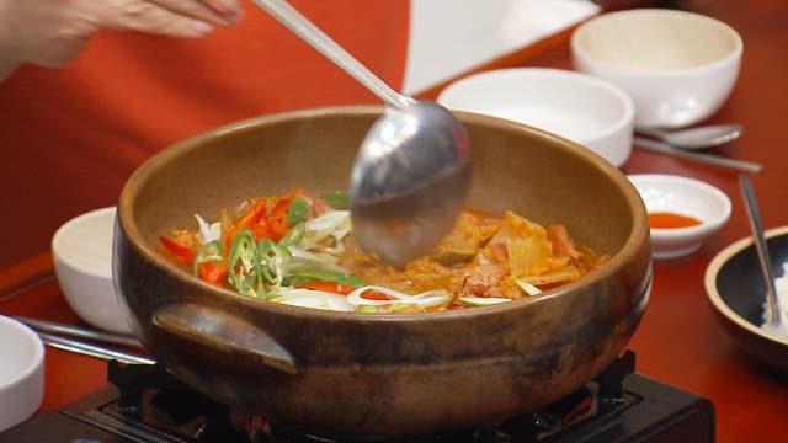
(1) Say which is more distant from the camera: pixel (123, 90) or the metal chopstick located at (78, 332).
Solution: pixel (123, 90)
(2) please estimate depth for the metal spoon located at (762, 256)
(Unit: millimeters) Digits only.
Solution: 1288
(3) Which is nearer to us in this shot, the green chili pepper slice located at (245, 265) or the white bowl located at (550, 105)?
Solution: green chili pepper slice
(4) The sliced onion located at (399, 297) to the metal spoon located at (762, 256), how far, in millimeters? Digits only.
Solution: 281
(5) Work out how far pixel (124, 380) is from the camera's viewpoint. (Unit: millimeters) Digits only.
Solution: 1091
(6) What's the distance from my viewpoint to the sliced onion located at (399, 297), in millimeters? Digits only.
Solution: 1098
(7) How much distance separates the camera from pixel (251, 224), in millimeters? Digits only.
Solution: 1158
